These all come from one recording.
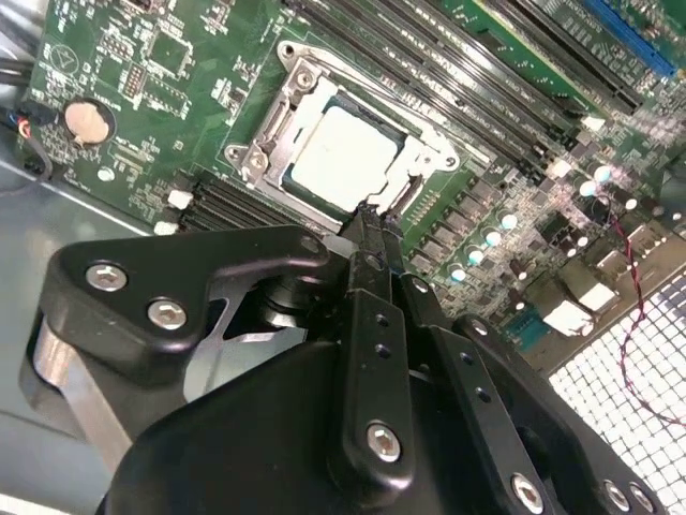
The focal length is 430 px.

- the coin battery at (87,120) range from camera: 20.1 centimeters
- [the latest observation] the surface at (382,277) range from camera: 11.7 centimeters
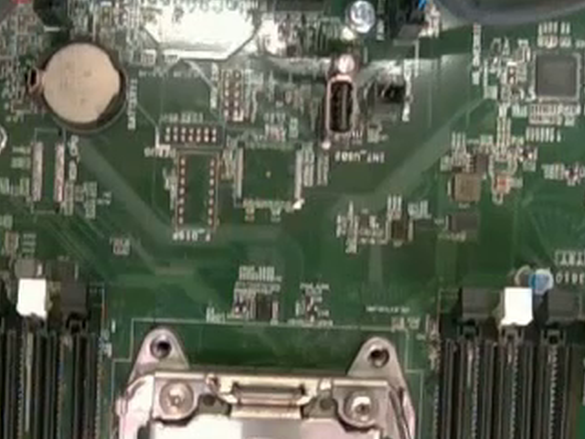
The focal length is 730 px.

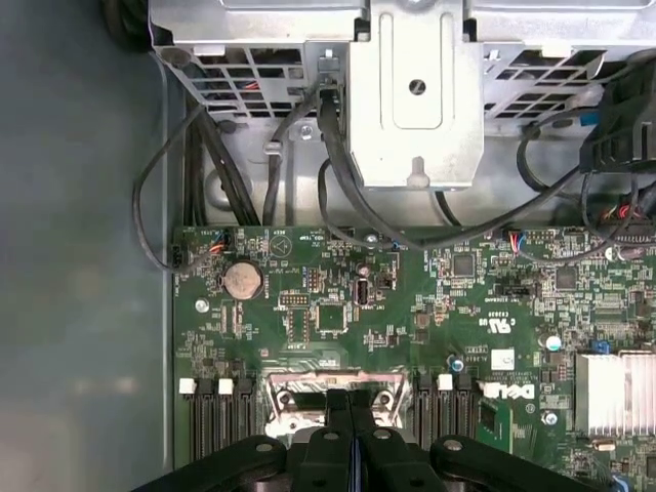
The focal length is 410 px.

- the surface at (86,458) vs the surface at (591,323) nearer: the surface at (86,458)
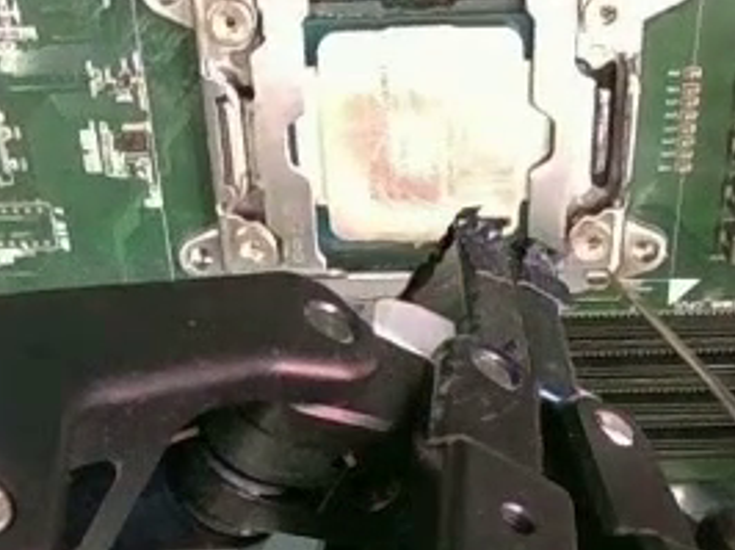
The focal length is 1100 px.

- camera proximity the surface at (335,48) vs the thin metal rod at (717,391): the surface at (335,48)
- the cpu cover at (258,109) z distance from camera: 21.3 centimeters
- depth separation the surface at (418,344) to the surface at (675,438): 12.4 centimeters
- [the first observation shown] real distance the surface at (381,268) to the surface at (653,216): 18.2 centimeters
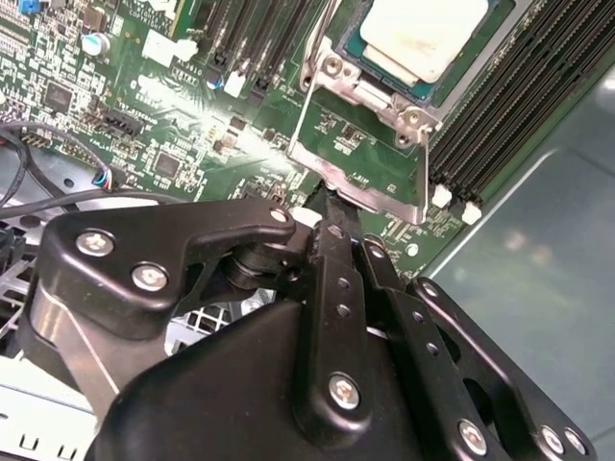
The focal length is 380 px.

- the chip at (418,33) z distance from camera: 16.2 centimeters
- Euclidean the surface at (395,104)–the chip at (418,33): 3.2 centimeters
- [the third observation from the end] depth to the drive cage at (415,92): 14.6 centimeters
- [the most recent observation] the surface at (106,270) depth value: 6.5 centimeters
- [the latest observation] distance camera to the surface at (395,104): 18.1 centimeters
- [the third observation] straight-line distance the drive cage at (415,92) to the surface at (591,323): 17.3 centimeters
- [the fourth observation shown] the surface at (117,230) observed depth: 23.4 centimeters
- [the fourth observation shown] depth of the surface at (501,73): 20.7 centimeters
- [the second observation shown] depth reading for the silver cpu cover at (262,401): 17.8 centimeters
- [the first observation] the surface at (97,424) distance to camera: 6.6 centimeters
